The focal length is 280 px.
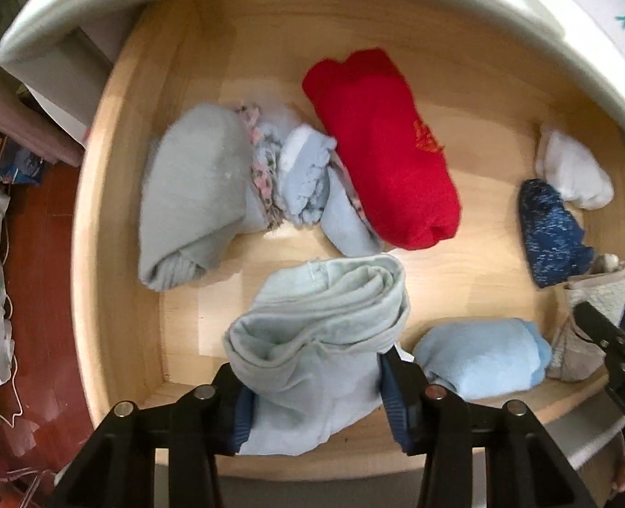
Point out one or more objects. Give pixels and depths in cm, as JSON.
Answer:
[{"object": "light blue roll", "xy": [481, 356], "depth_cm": 12.9}, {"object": "wooden drawer", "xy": [108, 230], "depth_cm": 10.2}, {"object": "red roll", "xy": [381, 148], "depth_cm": 13.6}]

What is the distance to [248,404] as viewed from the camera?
8.2 centimetres

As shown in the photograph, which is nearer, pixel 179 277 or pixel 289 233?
pixel 179 277

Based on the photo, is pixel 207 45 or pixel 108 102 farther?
pixel 207 45

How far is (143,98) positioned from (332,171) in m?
0.113

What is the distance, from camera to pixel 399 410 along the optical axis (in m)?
0.074

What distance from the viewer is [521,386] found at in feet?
0.420

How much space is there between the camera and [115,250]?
4.28 inches

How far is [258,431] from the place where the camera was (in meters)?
0.085

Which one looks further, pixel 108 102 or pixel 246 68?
pixel 246 68

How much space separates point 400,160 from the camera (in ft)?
0.437

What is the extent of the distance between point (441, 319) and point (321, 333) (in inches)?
5.23

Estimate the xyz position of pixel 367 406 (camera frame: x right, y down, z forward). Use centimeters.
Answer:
(2.1, 5.8, 9.6)

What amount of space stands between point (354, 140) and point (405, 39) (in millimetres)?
140

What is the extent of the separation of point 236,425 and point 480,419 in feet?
0.235

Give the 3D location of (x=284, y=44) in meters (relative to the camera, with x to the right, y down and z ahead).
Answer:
(-0.023, -0.164, 0.176)

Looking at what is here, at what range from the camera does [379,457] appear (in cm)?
10.0

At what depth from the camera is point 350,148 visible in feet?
0.469
